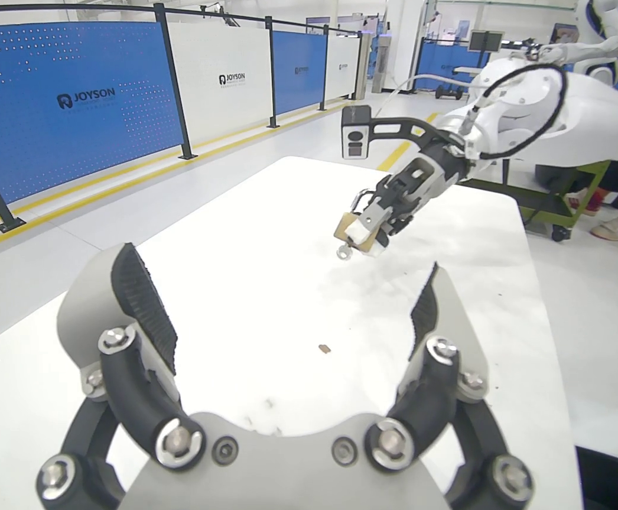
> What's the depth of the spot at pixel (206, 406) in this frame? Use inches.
9.9 in
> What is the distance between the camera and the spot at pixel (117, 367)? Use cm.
6.5 cm
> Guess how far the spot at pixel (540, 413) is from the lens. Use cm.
26.5 cm
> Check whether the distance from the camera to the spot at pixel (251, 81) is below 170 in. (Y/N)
Y
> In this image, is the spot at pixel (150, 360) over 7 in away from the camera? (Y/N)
N
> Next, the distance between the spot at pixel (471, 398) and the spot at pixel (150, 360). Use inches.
3.5 in
